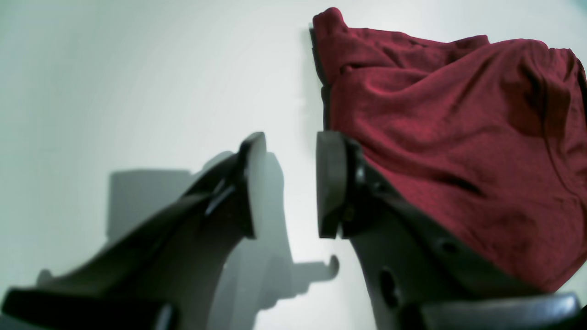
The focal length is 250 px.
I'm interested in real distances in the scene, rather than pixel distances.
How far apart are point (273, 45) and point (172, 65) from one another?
0.248ft

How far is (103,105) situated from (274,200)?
120mm

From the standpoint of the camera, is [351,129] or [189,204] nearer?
[189,204]

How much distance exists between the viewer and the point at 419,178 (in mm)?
174

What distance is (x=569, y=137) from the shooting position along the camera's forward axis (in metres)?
0.21

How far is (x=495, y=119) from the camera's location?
198mm

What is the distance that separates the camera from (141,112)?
155 mm

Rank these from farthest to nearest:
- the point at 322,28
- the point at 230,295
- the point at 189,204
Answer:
1. the point at 322,28
2. the point at 230,295
3. the point at 189,204

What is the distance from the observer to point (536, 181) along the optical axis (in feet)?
0.62

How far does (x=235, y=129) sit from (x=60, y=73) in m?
0.11

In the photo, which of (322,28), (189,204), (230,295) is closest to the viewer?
(189,204)

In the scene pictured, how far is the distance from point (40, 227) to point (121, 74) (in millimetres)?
99

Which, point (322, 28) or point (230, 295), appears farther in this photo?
point (322, 28)

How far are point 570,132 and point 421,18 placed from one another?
16.9cm

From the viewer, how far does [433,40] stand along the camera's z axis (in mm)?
245

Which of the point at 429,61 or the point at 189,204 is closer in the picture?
the point at 189,204

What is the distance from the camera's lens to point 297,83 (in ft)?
0.62

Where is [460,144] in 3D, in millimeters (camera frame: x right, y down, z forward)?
(120, -17, 184)

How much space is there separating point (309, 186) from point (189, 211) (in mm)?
106

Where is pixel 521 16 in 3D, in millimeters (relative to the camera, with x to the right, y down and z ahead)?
(271, -184, 297)

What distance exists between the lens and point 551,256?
0.546ft

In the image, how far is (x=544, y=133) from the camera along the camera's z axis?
7.96 inches

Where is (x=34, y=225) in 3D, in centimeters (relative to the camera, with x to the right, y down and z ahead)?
(-13.7, 3.0, 12.6)
